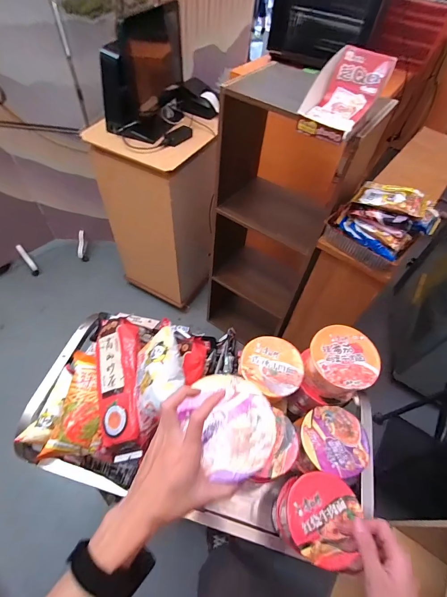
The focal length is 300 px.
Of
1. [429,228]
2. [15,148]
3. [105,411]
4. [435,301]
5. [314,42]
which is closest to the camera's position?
[105,411]

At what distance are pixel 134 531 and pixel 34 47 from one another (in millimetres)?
1557

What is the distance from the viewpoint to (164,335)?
0.577 meters

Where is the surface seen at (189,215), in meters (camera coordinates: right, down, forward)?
(-0.138, -0.340, 1.240)

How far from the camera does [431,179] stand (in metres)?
1.126

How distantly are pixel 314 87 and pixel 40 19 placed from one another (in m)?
1.050

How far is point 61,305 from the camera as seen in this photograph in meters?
1.875

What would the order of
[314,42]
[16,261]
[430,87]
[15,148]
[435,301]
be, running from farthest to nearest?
1. [430,87]
2. [16,261]
3. [435,301]
4. [15,148]
5. [314,42]

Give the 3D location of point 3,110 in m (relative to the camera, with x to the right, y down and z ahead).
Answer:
(-0.903, -0.769, 1.241)

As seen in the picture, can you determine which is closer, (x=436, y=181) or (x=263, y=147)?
(x=436, y=181)

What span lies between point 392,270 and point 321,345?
335 mm

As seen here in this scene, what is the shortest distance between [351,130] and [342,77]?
18.1 cm

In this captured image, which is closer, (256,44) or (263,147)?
(256,44)

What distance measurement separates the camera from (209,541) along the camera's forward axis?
1076 millimetres

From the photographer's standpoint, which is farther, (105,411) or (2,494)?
(2,494)

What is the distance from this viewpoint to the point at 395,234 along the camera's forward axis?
75.8cm

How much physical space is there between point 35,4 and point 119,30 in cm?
42.9

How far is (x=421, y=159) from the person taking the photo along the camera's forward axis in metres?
1.175

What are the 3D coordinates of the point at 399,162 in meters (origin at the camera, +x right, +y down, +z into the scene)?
(0.697, -0.537, 1.199)

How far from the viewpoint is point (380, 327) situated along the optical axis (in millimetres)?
1633

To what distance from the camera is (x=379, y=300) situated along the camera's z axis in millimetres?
1607

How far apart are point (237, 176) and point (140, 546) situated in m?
1.084

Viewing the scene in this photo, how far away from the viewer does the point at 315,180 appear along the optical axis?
1448mm
